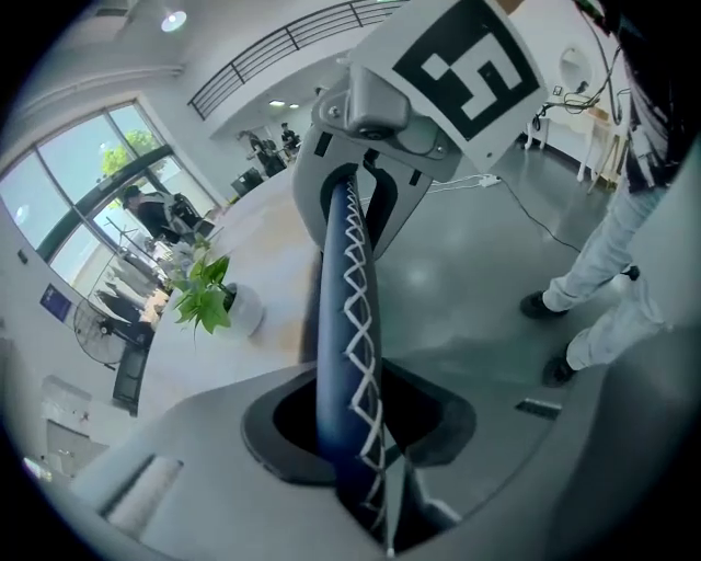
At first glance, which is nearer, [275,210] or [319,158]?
[319,158]

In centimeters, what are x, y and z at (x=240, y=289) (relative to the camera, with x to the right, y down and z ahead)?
(-12.1, 1.1, 16.0)

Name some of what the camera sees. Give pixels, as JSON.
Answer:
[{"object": "rail", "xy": [294, 41]}]

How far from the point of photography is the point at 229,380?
15.0 centimetres

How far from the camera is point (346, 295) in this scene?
0.238ft

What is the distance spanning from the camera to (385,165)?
4.01 inches

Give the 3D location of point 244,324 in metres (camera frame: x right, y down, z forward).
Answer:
(-0.114, 0.048, 0.155)

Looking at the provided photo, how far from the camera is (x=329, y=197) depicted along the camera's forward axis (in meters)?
0.118

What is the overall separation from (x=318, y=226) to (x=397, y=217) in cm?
6.6

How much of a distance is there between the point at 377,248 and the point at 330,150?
91mm

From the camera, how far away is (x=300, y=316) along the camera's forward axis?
16.6cm

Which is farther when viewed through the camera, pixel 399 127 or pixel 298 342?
pixel 298 342

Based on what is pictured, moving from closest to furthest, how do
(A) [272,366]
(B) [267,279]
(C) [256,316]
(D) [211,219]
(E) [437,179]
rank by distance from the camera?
(E) [437,179] → (A) [272,366] → (C) [256,316] → (B) [267,279] → (D) [211,219]

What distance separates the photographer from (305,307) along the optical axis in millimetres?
170

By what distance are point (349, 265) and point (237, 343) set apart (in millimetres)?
194

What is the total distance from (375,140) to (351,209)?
4.8 cm

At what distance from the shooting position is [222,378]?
0.505ft

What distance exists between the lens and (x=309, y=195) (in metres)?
0.110
